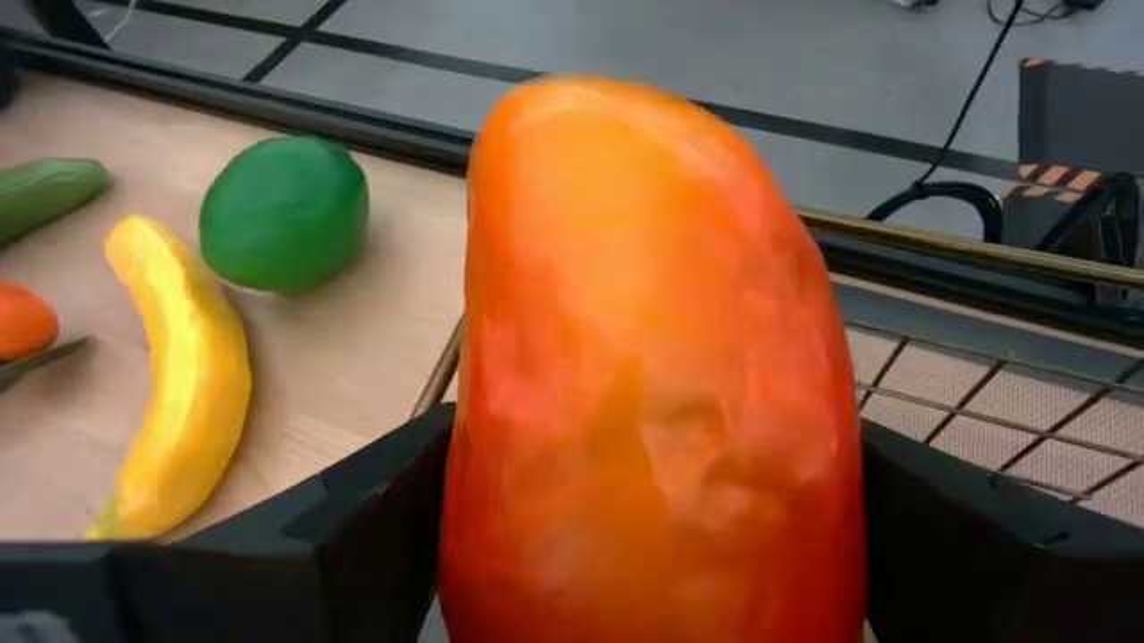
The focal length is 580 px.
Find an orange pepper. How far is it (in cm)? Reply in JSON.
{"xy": [653, 524], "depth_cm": 6.7}
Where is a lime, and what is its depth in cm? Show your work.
Location: (283, 217)
Opposite edges: (283, 138), (283, 292)
Size in the image = 292 − 138 = 154 px
Physical size ≈ 7.4 cm
Depth = focal length × physical size ÷ size in the image = 580 × 7.4 ÷ 154 = 27.9 cm
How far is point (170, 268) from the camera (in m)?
0.28
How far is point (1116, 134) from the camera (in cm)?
144.4
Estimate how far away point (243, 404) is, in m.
0.26
